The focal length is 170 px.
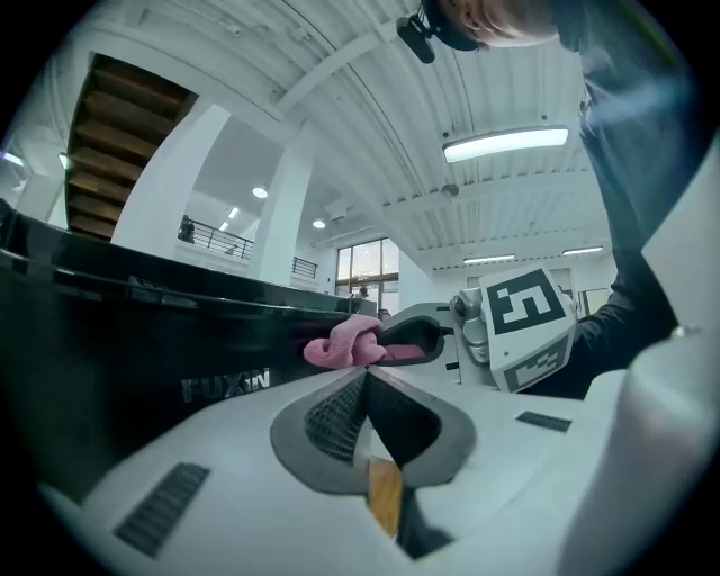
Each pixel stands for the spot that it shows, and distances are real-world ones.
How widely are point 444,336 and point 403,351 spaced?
48 millimetres

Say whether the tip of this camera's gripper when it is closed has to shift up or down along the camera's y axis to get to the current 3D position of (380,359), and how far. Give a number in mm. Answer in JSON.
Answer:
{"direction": "down", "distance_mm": 26}

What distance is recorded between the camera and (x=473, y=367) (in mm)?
122

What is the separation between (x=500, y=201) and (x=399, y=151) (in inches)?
71.44

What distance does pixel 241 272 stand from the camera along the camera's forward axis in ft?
18.277

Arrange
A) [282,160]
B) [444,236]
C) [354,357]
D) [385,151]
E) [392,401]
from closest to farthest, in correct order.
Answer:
[392,401], [354,357], [282,160], [385,151], [444,236]

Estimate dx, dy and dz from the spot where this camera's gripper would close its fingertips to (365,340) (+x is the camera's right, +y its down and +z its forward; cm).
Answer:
(-0.7, 0.7, 6.1)

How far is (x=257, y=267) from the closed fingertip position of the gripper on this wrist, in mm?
1101

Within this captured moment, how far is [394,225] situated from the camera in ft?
9.453

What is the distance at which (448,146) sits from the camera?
114.5 centimetres

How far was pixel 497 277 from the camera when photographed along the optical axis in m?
0.133

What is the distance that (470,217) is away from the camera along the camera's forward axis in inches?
103.52

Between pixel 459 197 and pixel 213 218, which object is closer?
pixel 459 197

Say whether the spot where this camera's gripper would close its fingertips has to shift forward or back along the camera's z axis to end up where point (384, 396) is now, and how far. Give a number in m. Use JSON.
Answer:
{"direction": "back", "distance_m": 0.024}

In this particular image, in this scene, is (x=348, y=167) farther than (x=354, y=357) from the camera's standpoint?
Yes

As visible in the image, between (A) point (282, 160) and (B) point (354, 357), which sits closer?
(B) point (354, 357)

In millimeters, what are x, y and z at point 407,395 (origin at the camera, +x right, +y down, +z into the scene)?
(21, 54, 71)

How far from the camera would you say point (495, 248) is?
133.09 inches

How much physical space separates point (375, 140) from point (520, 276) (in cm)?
202.5

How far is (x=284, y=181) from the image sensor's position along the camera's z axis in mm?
1065

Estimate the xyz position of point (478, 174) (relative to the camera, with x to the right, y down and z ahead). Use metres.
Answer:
(1.471, -1.384, 1.707)

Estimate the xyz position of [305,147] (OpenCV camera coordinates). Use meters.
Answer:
(-0.519, -1.203, 1.231)

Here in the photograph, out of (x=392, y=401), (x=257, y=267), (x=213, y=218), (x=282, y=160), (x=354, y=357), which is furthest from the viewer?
(x=213, y=218)

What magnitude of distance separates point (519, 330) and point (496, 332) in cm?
1.7

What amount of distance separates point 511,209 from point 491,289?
337.3 cm

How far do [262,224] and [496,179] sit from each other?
2738 mm

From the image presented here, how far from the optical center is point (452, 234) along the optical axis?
3293 mm
